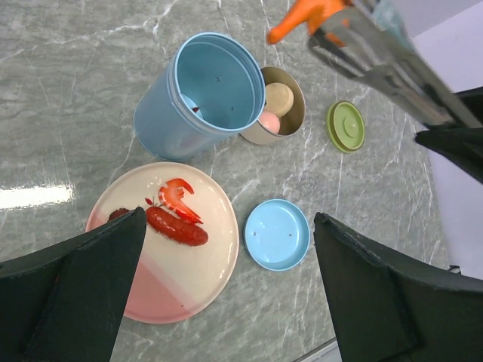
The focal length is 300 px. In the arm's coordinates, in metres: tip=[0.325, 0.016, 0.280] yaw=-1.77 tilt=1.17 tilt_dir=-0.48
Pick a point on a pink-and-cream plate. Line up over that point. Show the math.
Pink-and-cream plate: at (179, 278)
Spot straight below the gripper: (122, 231)
Error right in the picture ≈ 0.078 m
Error up in the picture ≈ -0.061 m
Picture right, in the arm's axes = (cos(yaw), sin(yaw)) = (cos(-1.77), sin(-1.77)) = (-0.198, -0.980)
Picture up, in the arm's axes = (-sin(yaw), cos(yaw)) = (0.980, -0.198)
Move = error right * picture right + error up * picture up = 0.078 * (-0.198, -0.980) + (-0.061) * (0.980, -0.198) = (-0.075, -0.064) m
New position = tip + move = (0.325, 0.016) + (-0.075, -0.064) = (0.250, -0.048) m
Distance to move = sqrt((-0.075)^2 + (-0.064)^2) = 0.099 m
Lined up already (within 0.02 m)? 0.099 >= 0.02, so no
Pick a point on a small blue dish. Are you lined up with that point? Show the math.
Small blue dish: at (277, 230)
Spot straight below the gripper: (122, 231)
Error right in the picture ≈ 0.242 m
Error up in the picture ≈ 0.009 m
Picture right, in the arm's axes = (cos(yaw), sin(yaw)) = (cos(-1.77), sin(-1.77)) = (-0.198, -0.980)
Picture up, in the arm's axes = (-sin(yaw), cos(yaw)) = (0.980, -0.198)
Move = error right * picture right + error up * picture up = 0.242 * (-0.198, -0.980) + 0.009 * (0.980, -0.198) = (-0.039, -0.239) m
New position = tip + move = (0.325, 0.016) + (-0.039, -0.239) = (0.286, -0.223) m
Distance to move = sqrt((-0.039)^2 + (-0.239)^2) = 0.242 m
Lined up (within 0.02 m)? 0.242 >= 0.02, so no
